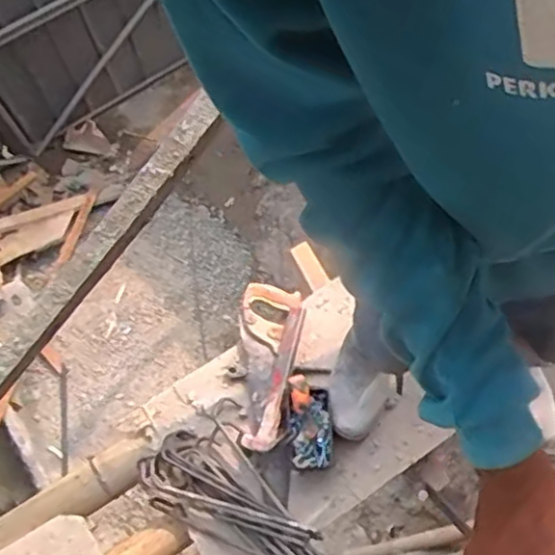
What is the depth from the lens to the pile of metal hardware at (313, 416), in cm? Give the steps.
Edges: (302, 374), (311, 470)
Real size across the view ≈ 17.7 cm
Apparent size = √((311 − 302)² + (470 − 374)²) = 96 px
Focal length ≈ 670 px
Depth = focal length × real size ÷ apparent size = 670 × 17.7 ÷ 96 = 123.5 cm
